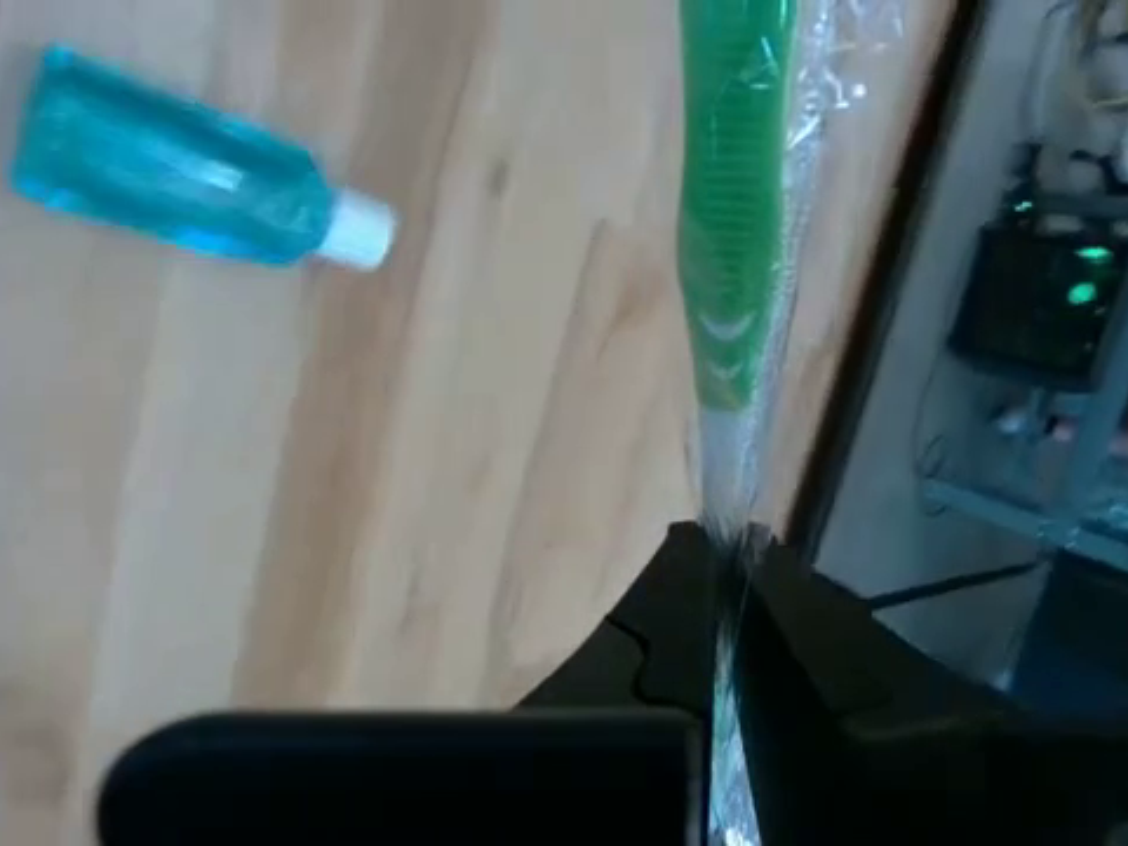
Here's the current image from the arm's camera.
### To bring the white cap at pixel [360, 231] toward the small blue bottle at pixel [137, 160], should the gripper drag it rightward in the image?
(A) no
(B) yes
A

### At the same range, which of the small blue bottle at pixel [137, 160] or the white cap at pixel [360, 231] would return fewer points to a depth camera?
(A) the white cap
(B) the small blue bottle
A

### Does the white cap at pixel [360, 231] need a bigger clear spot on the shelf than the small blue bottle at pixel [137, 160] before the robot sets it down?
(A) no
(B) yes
A

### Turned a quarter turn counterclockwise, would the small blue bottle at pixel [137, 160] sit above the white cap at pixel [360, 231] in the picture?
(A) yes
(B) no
B

